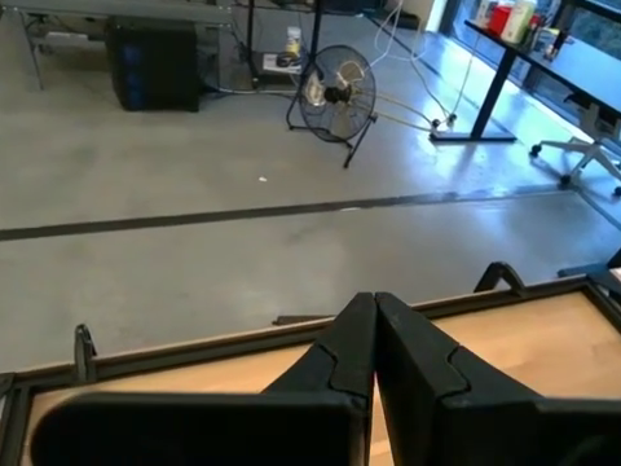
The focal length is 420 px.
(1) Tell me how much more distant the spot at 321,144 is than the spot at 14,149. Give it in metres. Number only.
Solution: 0.57
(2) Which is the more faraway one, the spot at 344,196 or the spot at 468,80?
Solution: spot at 468,80
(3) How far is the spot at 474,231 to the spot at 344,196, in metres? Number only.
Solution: 0.74
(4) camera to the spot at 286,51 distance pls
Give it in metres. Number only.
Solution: 3.19
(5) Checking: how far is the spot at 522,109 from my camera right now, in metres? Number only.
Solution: 3.66
